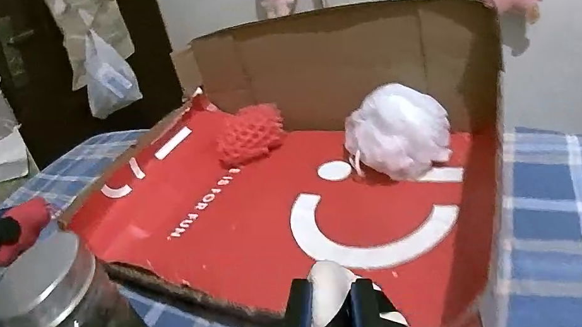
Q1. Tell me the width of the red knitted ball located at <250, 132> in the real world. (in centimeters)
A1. About 7.6 centimeters.

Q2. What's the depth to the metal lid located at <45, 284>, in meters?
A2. About 0.123 meters.

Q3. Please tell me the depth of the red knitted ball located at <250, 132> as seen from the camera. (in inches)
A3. About 16.2 inches.

